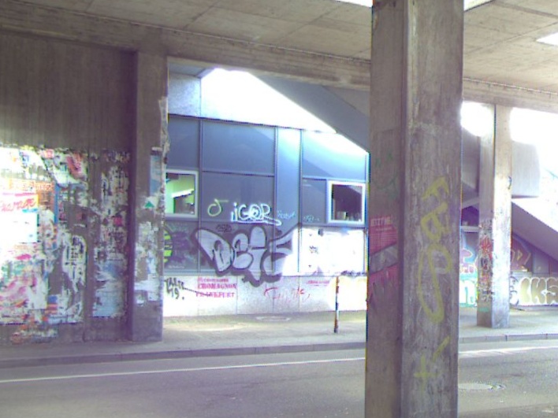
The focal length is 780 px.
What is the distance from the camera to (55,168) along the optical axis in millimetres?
12533

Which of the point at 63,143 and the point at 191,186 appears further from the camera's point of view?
the point at 191,186

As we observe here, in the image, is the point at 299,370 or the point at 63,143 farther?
the point at 63,143

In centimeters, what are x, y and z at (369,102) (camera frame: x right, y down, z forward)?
(65, -72, 549)

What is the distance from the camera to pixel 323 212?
59.2 ft

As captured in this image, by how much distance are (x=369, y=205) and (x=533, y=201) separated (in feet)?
45.3

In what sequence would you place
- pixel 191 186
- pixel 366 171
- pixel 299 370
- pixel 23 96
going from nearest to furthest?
pixel 366 171, pixel 299 370, pixel 23 96, pixel 191 186

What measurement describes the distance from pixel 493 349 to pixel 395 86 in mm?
7395

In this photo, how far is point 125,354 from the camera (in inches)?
448

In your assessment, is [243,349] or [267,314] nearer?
[243,349]

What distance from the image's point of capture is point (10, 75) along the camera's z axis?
12.3 m

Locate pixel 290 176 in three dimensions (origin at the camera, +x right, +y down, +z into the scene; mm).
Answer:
(299, -704, 17770)

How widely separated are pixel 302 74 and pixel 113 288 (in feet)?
16.0

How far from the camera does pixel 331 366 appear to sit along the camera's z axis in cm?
981

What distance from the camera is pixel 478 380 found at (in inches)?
335

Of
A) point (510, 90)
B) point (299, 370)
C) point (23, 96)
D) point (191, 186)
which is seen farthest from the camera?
point (191, 186)

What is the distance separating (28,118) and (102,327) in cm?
324

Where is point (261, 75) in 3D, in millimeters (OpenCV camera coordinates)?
(-298, -2548, 15891)

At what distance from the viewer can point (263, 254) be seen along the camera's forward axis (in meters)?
17.5

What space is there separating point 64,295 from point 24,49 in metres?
3.59

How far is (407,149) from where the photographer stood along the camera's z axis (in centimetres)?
520

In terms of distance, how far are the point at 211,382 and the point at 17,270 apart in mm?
4679

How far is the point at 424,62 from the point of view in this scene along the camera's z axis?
17.2 feet
